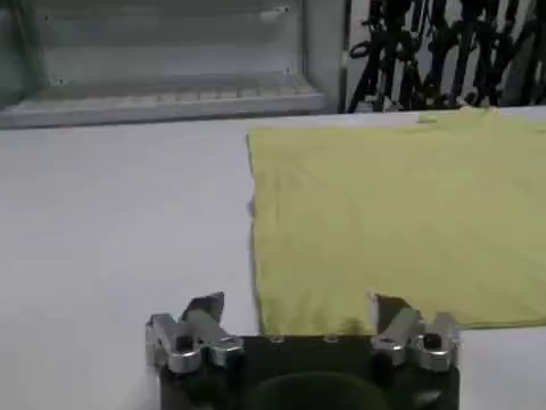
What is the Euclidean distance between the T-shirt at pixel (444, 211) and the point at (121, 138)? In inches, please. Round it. about 18 in
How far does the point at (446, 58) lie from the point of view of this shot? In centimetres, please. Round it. about 124 cm
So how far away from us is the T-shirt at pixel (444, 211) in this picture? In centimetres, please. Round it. about 36 cm
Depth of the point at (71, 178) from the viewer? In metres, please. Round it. about 0.46 m
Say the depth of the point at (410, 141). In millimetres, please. about 534 mm
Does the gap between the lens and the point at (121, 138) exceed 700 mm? no
